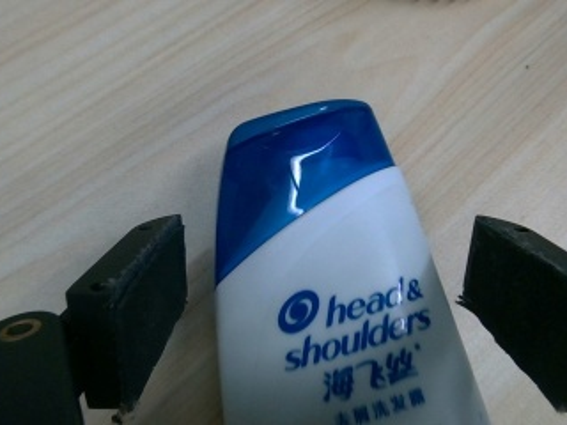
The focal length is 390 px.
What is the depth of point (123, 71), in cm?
12.7
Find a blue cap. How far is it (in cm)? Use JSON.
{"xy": [309, 147], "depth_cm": 9.0}
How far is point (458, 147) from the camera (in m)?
0.134
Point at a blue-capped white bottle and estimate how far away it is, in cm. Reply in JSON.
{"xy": [342, 351], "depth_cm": 7.9}
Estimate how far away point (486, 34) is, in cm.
14.6
